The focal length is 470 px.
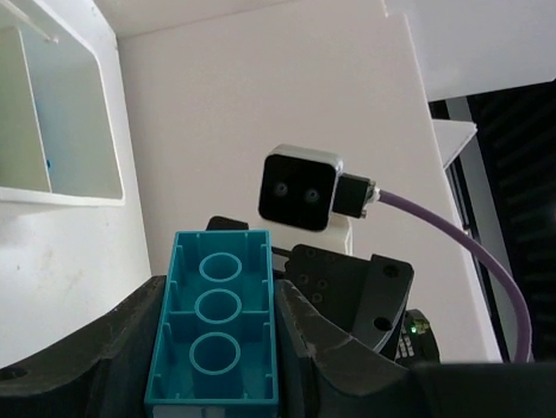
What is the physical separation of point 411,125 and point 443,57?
472 mm

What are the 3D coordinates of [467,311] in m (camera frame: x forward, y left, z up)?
(0.798, -0.319, -0.174)

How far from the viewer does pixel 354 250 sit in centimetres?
82.4

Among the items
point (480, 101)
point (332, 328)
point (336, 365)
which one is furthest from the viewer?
point (480, 101)

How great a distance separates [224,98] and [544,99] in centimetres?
319.7

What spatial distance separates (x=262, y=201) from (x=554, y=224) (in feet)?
12.56

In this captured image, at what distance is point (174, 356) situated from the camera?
11.8 cm

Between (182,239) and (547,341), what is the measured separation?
14.524ft

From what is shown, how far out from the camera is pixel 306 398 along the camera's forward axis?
7.5 centimetres

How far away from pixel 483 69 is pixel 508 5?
0.31m

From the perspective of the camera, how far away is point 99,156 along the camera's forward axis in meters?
0.41

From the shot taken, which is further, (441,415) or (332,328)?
(332,328)

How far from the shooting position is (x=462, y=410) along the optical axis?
3.3 centimetres

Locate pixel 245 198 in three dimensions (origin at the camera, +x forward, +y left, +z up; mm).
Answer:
(841, 59, 18)

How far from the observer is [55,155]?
0.40 metres

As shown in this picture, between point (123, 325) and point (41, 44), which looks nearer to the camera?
point (123, 325)

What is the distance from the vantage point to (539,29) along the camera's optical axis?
1.17 m

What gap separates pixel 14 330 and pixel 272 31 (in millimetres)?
719

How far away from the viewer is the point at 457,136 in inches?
62.43

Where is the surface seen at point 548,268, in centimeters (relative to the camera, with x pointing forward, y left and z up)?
(373.0, -209.9, -46.9)

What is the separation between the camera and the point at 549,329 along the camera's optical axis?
12.518 feet

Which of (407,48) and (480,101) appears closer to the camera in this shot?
(407,48)

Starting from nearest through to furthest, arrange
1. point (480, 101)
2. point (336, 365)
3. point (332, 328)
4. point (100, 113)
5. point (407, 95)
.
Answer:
point (336, 365)
point (332, 328)
point (100, 113)
point (407, 95)
point (480, 101)
